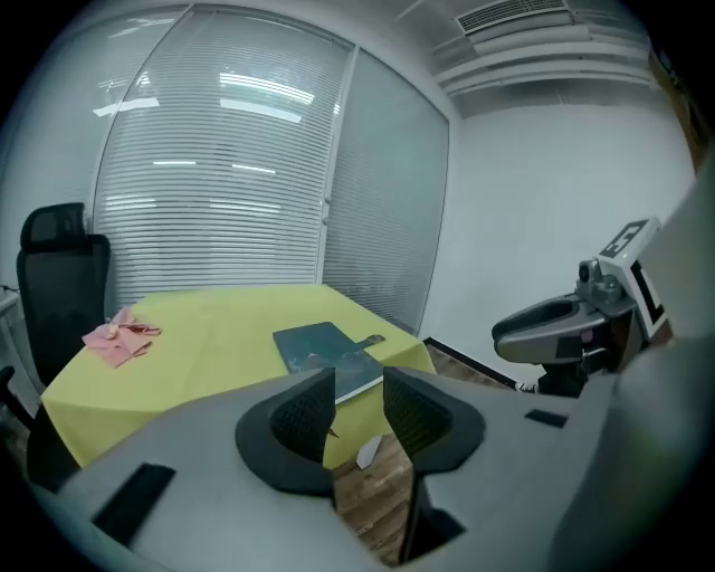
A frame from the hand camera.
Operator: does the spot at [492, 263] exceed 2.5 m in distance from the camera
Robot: Nope
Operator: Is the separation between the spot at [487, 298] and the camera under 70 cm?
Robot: Nope
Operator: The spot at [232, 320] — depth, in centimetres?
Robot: Depth: 36.8 cm.
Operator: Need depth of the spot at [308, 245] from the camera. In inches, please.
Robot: Its depth is about 30.3 in.
